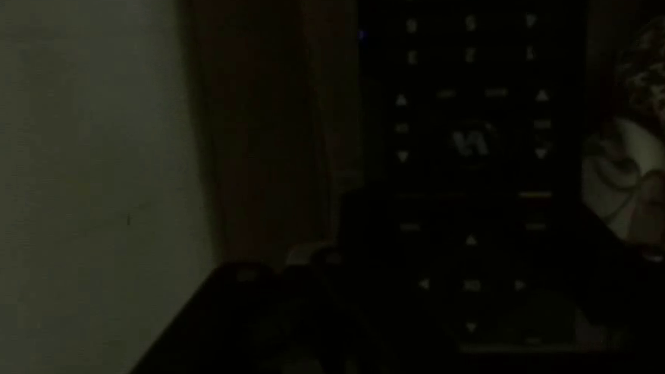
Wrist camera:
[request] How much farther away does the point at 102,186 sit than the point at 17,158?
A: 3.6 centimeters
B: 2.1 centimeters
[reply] A: 3.6 centimeters
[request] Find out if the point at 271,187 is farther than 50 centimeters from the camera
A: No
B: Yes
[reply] A: No
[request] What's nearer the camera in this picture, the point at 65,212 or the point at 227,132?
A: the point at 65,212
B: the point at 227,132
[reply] A: the point at 65,212
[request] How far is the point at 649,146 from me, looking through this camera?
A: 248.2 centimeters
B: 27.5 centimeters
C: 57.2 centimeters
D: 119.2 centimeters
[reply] B: 27.5 centimeters
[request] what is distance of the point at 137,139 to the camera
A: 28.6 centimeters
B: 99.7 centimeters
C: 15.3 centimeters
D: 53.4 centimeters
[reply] A: 28.6 centimeters
